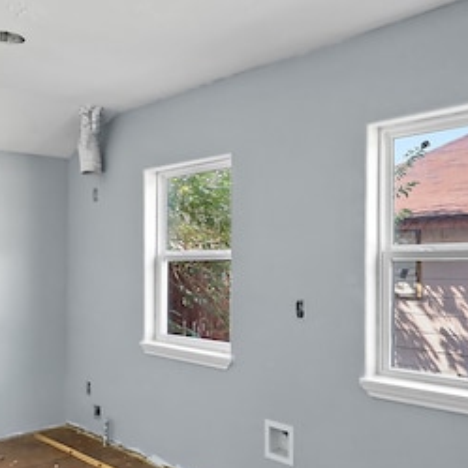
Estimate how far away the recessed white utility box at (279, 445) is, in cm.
322.7
